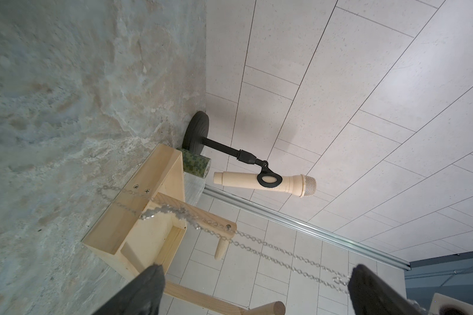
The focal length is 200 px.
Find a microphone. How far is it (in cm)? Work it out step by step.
Position in the image: (298, 185)
Edge pixels: (214, 182), (316, 186)
Span in the image = sqrt((316 - 214)**2 + (186 - 182)**2) = 102 px
Physical span ~ 22.2 cm
Depth = focal length * physical span / span in the image = 200 * 22.2 / 102 = 43.5 cm
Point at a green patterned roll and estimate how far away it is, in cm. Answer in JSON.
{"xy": [196, 163], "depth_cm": 36.3}
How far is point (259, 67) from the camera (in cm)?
41.3
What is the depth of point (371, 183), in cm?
57.3
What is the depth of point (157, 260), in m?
0.45
